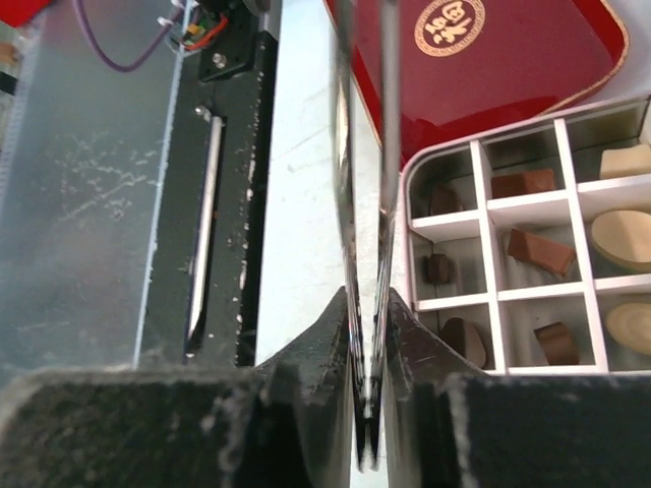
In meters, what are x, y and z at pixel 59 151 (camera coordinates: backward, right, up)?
(-0.612, -0.349, 0.122)

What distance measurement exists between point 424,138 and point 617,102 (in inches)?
5.35

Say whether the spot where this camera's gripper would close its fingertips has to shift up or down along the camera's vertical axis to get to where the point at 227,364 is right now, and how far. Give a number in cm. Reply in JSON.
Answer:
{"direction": "down", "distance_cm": 8.2}

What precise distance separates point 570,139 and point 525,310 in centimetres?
9.9

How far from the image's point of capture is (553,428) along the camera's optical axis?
3.0cm

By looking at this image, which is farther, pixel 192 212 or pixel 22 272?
pixel 22 272

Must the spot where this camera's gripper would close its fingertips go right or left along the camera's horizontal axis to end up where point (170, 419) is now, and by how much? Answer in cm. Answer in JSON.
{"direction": "left", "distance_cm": 2.6}

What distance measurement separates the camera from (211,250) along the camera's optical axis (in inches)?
16.45

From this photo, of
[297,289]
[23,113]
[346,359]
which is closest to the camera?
[346,359]

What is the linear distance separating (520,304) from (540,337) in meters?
0.021

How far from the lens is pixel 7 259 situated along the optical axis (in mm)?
616

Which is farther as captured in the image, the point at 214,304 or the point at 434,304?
the point at 214,304

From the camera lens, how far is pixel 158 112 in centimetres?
51.2

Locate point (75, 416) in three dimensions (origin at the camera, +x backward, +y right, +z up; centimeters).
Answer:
(-3.5, -1.9, -1.3)

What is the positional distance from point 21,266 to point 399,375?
649mm

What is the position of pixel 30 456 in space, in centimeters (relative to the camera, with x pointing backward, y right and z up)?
(-3.3, -2.1, -1.5)

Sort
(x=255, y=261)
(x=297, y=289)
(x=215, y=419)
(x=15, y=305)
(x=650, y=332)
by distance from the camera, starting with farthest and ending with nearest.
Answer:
(x=15, y=305)
(x=255, y=261)
(x=297, y=289)
(x=650, y=332)
(x=215, y=419)

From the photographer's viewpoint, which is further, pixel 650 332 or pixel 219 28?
pixel 219 28

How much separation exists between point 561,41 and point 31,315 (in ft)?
2.023

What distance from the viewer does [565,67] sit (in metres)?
0.274

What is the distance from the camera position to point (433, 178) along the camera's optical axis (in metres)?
0.280

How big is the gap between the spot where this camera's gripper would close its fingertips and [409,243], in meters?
0.113

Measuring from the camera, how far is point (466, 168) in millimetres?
266

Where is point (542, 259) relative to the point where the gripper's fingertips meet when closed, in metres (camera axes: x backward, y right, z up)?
(-0.088, 0.108, 0.009)

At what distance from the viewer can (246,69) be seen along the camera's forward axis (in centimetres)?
44.7

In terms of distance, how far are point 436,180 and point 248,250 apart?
0.185m

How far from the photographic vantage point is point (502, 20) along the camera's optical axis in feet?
1.010
